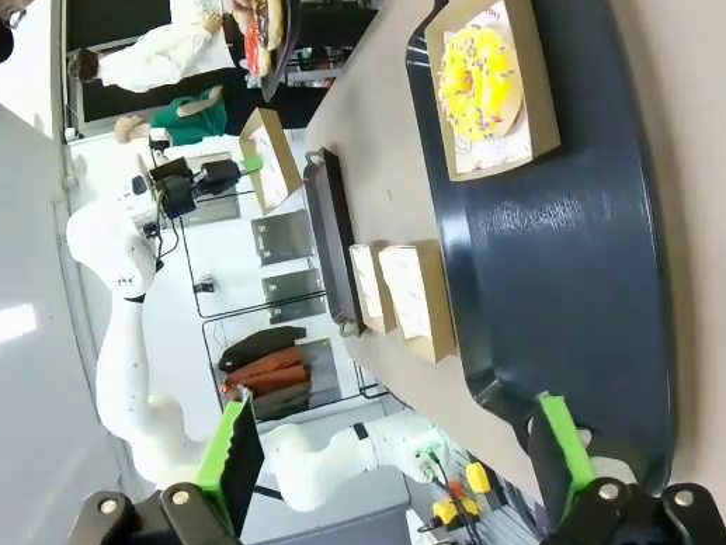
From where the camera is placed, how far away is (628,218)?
0.943ft

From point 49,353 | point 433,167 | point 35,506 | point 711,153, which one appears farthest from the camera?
point 49,353

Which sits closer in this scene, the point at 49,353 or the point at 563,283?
the point at 563,283

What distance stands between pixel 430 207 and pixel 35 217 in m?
3.69

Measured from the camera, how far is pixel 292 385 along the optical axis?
4524mm

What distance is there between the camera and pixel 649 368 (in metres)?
0.29

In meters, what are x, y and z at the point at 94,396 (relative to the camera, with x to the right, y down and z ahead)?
(-2.235, 1.031, 3.755)

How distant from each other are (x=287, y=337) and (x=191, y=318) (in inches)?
34.60

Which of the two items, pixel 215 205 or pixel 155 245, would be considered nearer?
pixel 155 245

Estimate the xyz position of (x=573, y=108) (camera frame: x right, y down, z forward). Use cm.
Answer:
(14.2, -11.1, 31.2)

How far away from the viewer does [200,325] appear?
4341 millimetres

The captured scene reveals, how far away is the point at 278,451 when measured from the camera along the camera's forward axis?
1087 mm

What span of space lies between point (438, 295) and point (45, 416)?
3.25 m

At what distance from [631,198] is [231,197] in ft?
14.25

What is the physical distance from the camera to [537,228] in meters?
0.39

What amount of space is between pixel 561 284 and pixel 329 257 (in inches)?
35.26

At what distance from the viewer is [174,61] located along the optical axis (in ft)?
6.98

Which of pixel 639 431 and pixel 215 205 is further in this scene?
pixel 215 205

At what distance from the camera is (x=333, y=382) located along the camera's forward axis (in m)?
4.68

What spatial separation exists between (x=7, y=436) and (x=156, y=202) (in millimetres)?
2492

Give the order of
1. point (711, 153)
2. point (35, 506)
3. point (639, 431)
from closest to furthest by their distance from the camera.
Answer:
point (711, 153) → point (639, 431) → point (35, 506)

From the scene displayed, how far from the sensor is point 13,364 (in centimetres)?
255.5

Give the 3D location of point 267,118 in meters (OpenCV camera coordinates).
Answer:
(-0.143, -0.228, 0.727)
